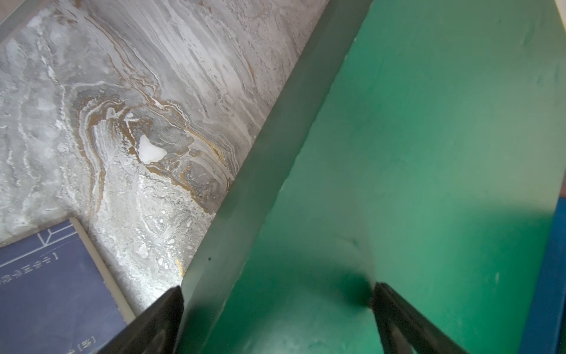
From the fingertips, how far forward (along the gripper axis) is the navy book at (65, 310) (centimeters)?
2.1 centimeters.
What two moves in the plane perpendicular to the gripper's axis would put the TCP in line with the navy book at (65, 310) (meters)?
0.145 meters to the left, then 0.047 meters down.
